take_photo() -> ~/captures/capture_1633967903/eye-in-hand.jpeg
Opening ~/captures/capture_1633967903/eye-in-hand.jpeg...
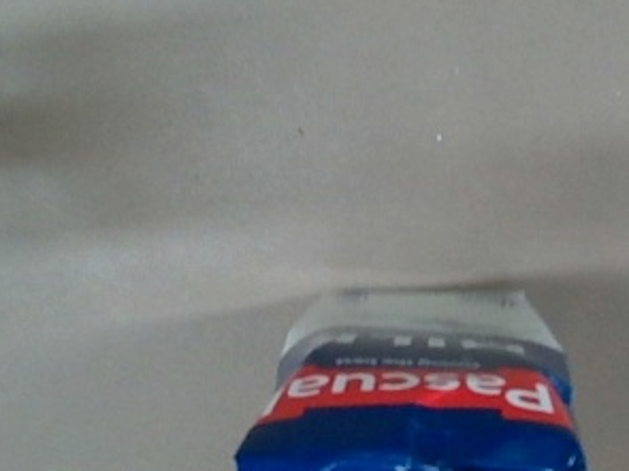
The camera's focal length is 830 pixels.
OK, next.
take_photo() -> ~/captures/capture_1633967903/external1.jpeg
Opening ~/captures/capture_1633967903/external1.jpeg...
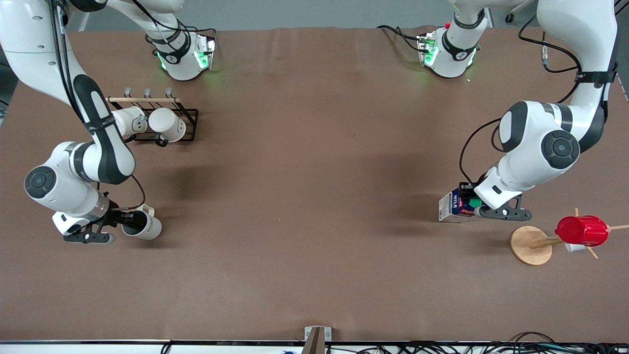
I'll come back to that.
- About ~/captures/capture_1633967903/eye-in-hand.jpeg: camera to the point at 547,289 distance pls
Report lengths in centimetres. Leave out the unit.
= 29.7
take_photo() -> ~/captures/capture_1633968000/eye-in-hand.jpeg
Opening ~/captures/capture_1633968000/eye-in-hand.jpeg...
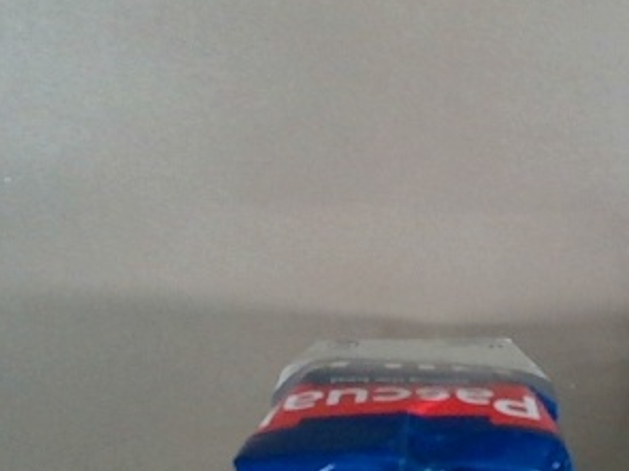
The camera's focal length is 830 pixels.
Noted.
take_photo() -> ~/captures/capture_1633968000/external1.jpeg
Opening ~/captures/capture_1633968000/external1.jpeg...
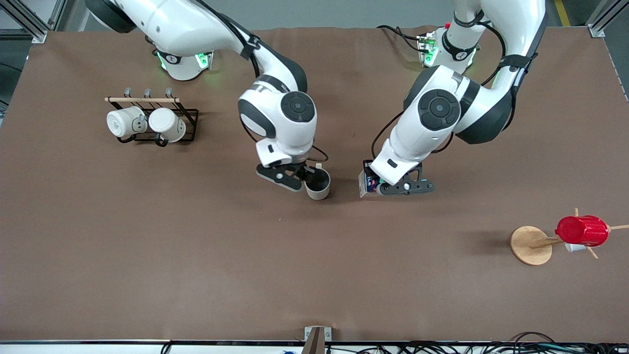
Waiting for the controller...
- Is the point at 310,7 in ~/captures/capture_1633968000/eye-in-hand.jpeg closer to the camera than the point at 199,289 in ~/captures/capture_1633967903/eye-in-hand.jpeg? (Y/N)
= N
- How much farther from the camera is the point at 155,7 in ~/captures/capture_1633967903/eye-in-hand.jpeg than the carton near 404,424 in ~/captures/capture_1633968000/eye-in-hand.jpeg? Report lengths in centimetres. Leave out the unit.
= 18.3
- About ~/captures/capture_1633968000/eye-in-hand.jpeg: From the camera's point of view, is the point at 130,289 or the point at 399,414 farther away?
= point at 130,289
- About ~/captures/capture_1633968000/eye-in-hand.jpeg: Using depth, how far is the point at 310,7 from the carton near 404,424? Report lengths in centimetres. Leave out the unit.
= 27.3
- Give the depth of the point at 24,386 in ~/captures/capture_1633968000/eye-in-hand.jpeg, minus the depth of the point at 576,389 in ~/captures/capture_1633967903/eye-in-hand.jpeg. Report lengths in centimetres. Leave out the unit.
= 10.6
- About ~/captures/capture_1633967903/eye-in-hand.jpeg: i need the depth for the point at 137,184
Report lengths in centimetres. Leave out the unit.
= 31.8
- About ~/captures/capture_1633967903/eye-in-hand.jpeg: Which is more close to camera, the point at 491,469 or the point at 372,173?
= point at 491,469
